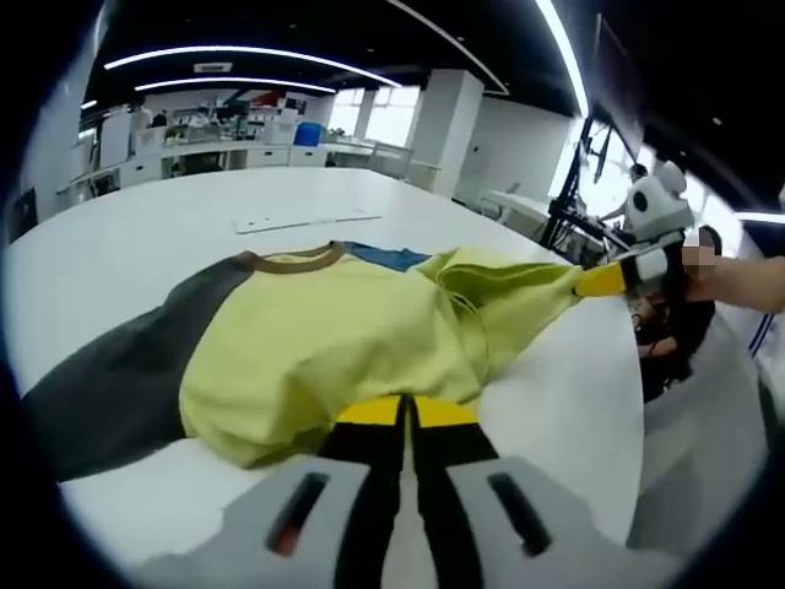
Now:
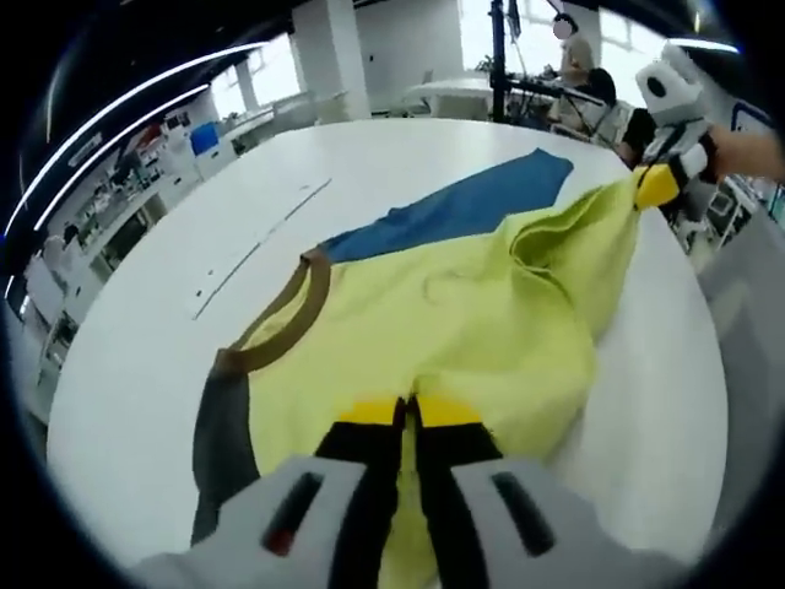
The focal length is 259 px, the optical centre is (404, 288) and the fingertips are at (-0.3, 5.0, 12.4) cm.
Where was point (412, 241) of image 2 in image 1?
[405, 268]
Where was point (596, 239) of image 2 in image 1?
[521, 297]
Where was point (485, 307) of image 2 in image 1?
[411, 308]
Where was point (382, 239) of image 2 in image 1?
[387, 259]
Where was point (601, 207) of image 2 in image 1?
[540, 279]
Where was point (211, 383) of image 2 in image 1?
[229, 260]
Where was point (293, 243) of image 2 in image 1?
[331, 235]
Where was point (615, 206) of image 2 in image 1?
[553, 282]
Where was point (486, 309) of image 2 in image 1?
[411, 310]
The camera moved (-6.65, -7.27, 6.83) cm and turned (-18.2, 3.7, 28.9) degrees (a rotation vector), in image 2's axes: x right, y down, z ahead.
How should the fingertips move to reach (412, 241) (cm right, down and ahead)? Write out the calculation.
Same point in image 1: (405, 268)
Lens distortion: small
With the camera's turn undone = (405, 268) rotated by (18.2, -3.7, -28.9) degrees = (356, 190)
Parallax in x = 356 - 412 = -56 px
Pixels from centre = 356 - 404 = -48 px
Depth = (focal length · move right - pixels from centre · move ahead) / parallax = (259 · (-6.65) - (-48) · 6.83) / (-56) = (-1722.35 - (-327.84)) / (-56) = -1394.51 / (-56) = 24.9 cm
Right of the camera = (x - centre x) · depth / focal length = (412 - 404) · 24.9 / 259 = 0.8 cm
Down from the camera = (y - centre y) · depth / focal length = (241 - 288) · 24.9 / 259 = -4.5 cm
Offset = (right, down, depth) - fingertips = (0.8, -4.5, 24.9) - (-0.3, 5.0, 12.4) = (1.1, -9.5, 12.5) cm
Between the fingers? no
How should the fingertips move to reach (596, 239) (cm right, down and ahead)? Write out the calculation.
Same point in image 1: (521, 297)
Lens distortion: too large to triangulate
Estimated depth ≈ 14.6 cm
Right of the camera ≈ 13.8 cm
Down from the camera ≈ -3.5 cm
Offset = (right, down, depth) - fingertips = (13.8, -3.5, 14.6) - (-0.3, 5.0, 12.4) = (14.1, -8.5, 2.2) cm
Between the fingers? no
